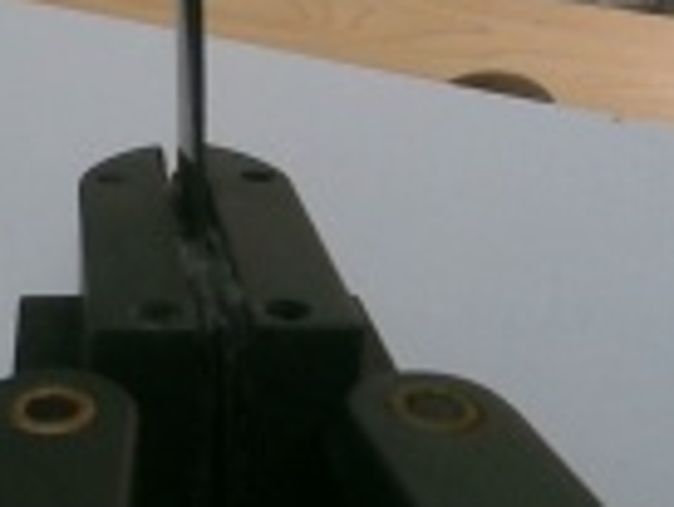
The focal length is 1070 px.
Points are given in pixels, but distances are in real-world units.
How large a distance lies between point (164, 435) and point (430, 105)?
377 millimetres

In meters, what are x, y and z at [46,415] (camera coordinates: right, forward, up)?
(-0.020, 0.072, -0.011)

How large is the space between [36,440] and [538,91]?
1.424 feet

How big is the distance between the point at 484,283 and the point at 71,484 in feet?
1.074

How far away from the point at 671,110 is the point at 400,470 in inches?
16.77

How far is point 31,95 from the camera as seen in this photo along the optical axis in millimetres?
466

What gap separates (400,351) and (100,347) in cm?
29.0

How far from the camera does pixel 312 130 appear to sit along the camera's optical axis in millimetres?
441

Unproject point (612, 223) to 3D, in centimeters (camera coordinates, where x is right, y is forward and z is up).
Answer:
(9.2, 40.1, 1.1)

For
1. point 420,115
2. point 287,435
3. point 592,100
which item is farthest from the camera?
point 592,100

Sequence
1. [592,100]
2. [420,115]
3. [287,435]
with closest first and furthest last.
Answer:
[287,435] < [420,115] < [592,100]

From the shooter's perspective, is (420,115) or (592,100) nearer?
(420,115)

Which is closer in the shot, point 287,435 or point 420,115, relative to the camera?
point 287,435

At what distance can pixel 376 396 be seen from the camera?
0.253 feet

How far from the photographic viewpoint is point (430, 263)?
39.1 cm

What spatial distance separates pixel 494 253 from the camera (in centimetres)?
39.3

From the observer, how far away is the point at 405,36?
51.5 cm

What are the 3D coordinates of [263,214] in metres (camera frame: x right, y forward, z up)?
(-0.007, 0.096, 0.004)

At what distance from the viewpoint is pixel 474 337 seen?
0.368 m

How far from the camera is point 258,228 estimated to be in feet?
0.306

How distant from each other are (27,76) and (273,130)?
4.85 inches

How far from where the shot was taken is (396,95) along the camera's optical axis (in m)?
0.453
